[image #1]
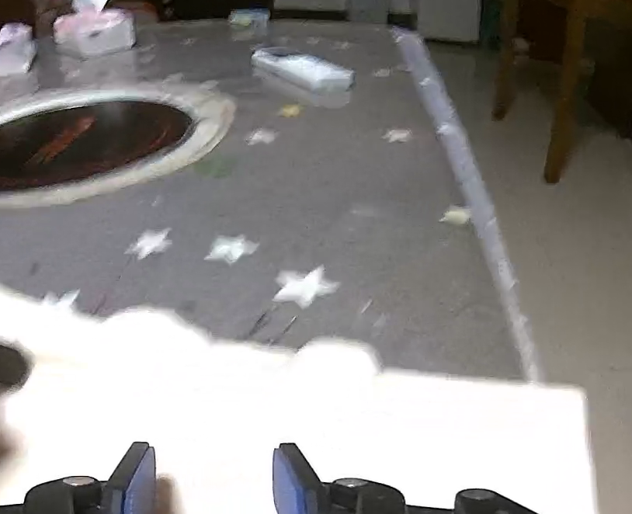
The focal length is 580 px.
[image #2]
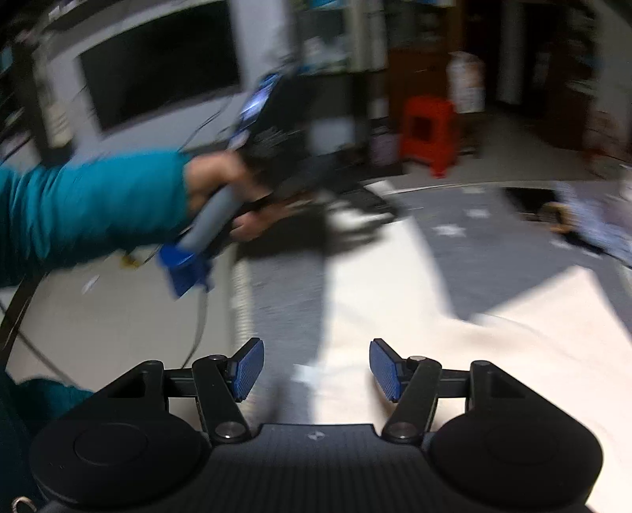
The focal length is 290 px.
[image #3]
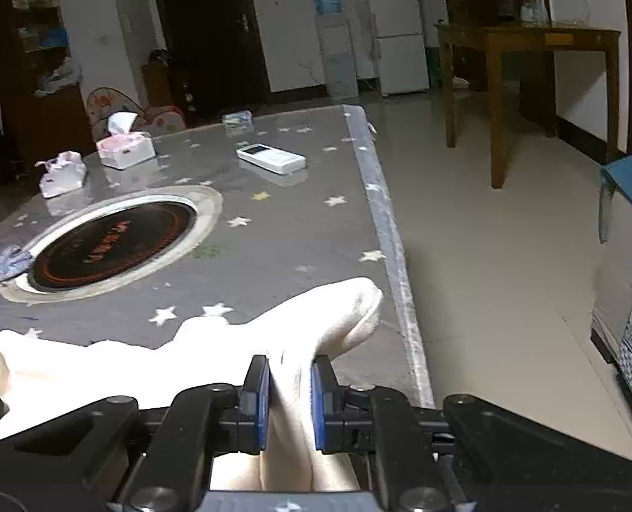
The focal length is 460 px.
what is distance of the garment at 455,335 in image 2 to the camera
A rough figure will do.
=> The depth at the garment at 455,335 in image 2 is 0.21 m.
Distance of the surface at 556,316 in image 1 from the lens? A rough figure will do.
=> Looking through the camera, the surface at 556,316 in image 1 is about 1.43 m away.
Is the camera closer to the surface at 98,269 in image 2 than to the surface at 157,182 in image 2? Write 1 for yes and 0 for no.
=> 0
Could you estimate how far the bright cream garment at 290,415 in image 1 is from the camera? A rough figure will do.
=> The distance between the lens and the bright cream garment at 290,415 in image 1 is 0.19 m.
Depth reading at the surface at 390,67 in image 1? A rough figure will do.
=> Judging by eye, the surface at 390,67 in image 1 is 0.70 m from the camera.
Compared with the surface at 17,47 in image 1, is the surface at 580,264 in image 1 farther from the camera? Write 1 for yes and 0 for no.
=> 1
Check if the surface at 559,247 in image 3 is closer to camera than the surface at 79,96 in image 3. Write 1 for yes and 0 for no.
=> 1
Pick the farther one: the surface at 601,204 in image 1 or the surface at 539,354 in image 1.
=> Of the surface at 601,204 in image 1 and the surface at 539,354 in image 1, the one sitting further away is the surface at 601,204 in image 1.
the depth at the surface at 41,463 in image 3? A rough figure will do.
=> The camera sees the surface at 41,463 in image 3 at a depth of 0.06 m.
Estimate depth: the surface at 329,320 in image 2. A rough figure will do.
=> Looking through the camera, the surface at 329,320 in image 2 is about 0.25 m away.
